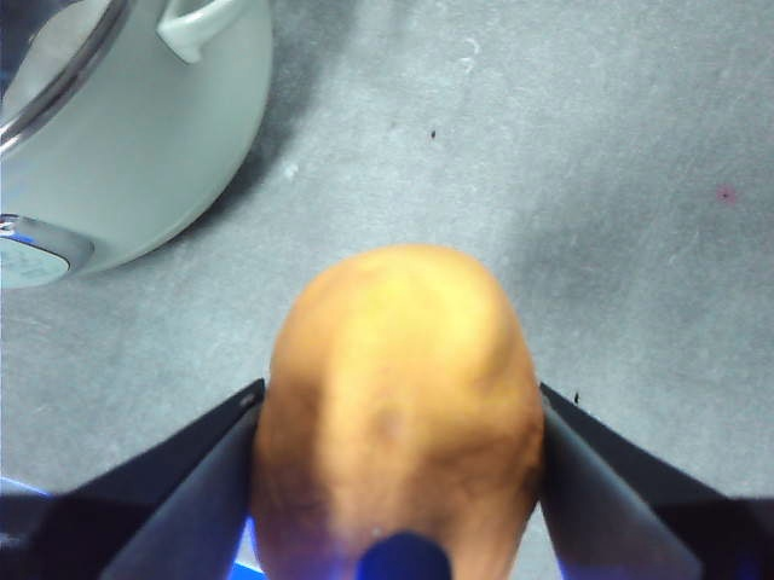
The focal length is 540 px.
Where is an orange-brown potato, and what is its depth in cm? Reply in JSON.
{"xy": [399, 351], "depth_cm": 9.1}
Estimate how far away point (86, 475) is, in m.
0.312
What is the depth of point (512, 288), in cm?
29.7
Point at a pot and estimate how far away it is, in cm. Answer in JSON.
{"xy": [146, 145], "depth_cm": 23.8}
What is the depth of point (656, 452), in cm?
27.5
